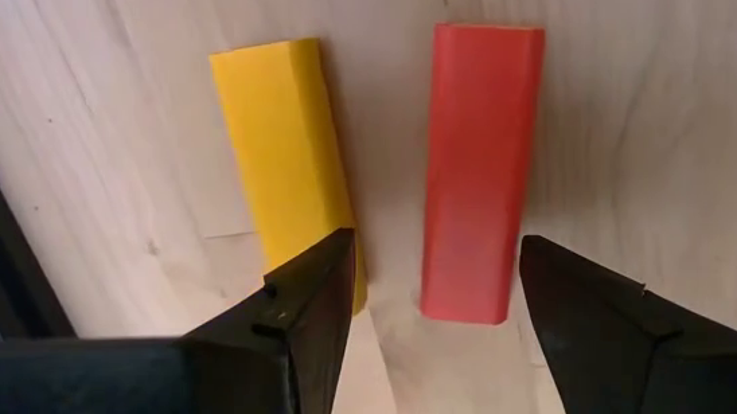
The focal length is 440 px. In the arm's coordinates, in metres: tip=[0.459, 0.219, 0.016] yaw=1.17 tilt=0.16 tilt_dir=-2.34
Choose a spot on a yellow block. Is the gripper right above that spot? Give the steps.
Yellow block: pixel (288, 147)
Where the gripper would land: (449, 255)
Gap right in the picture ≈ -0.040 m
Gap up in the picture ≈ 0.028 m
Picture right, in the arm's axes = (cos(yaw), sin(yaw)) = (cos(1.17), sin(1.17)) = (0.390, 0.921)
Picture up, in the arm's axes = (-sin(yaw), cos(yaw)) = (-0.921, 0.390)
Move = gap right × picture right + gap up × picture up = -0.040 × (0.390, 0.921) + 0.028 × (-0.921, 0.390) = (-0.041, -0.026) m
Target = tip + move = (0.459, 0.219) + (-0.041, -0.026) = (0.418, 0.193) m
Distance to move = √((-0.041)² + (-0.026)²) = 0.049 m
Lined up (within 0.02 m)? 0.049 ≥ 0.02, so no
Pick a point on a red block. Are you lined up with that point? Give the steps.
Red block: pixel (480, 168)
Where the gripper would land: (449, 255)
Gap right in the picture ≈ 0.006 m
Gap up in the picture ≈ 0.023 m
Picture right, in the arm's axes = (cos(yaw), sin(yaw)) = (cos(1.17), sin(1.17)) = (0.390, 0.921)
Picture up, in the arm's axes = (-sin(yaw), cos(yaw)) = (-0.921, 0.390)
Move = gap right × picture right + gap up × picture up = 0.006 × (0.390, 0.921) + 0.023 × (-0.921, 0.390) = (-0.019, 0.014) m
Target = tip + move = (0.459, 0.219) + (-0.019, 0.014) = (0.440, 0.233) m
Distance to move = √((-0.019)² + 0.014²) = 0.024 m
Lined up (within 0.02 m)? 0.024 ≥ 0.02, so no
